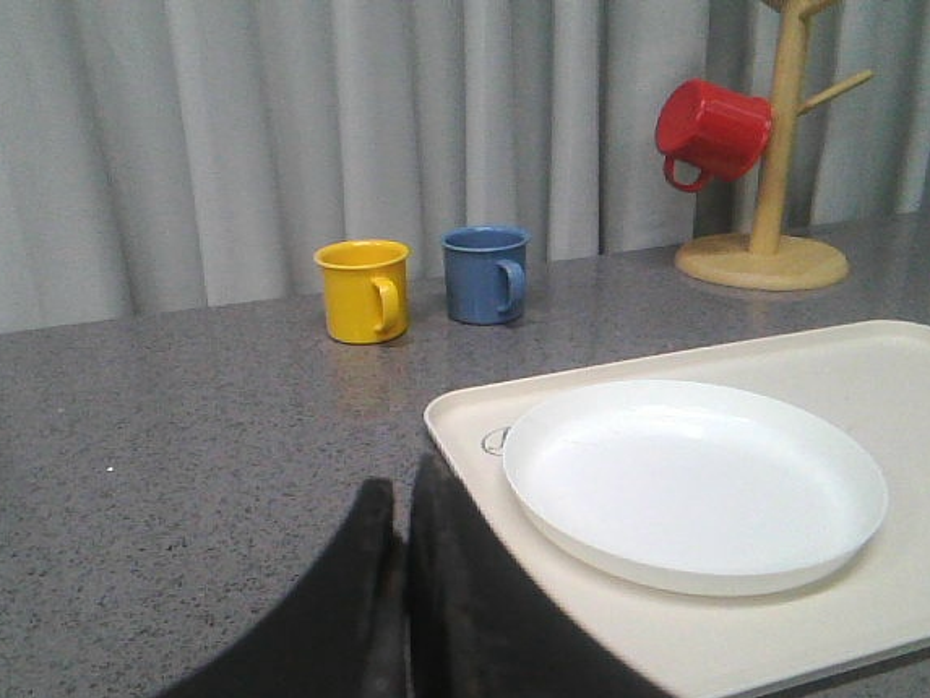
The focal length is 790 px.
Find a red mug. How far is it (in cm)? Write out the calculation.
Position in the image: (713, 129)
Edges: (658, 124), (759, 155)
Apparent size = sqrt((759 - 658)^2 + (155 - 124)^2) = 106 px
Actual size ≈ 9.1 cm
Distance = focal length * actual size / apparent size = 790 * 9.1 / 106 = 67.8 cm
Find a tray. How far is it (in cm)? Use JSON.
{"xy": [716, 653], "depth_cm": 31.4}
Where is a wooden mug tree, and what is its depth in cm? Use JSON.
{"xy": [766, 258], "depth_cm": 75.4}
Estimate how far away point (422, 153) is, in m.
0.771
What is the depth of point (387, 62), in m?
0.718
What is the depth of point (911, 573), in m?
0.349
